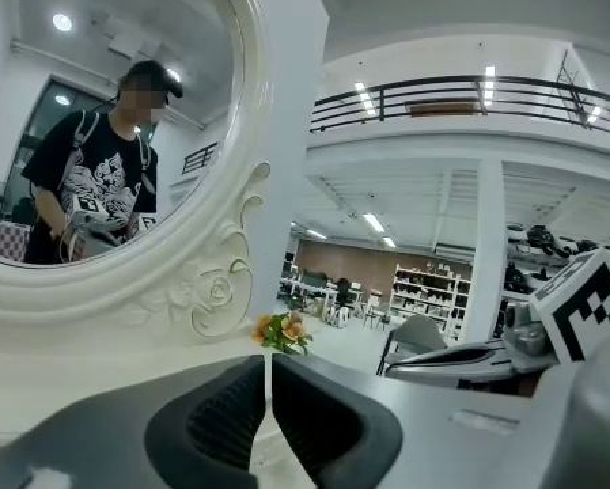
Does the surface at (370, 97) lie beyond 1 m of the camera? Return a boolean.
True

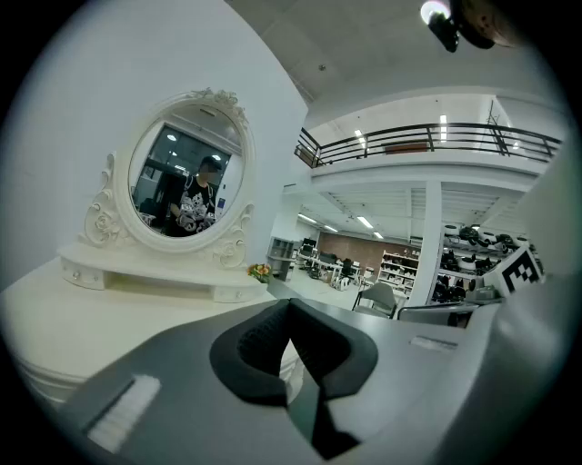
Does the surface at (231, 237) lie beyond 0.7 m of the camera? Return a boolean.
False

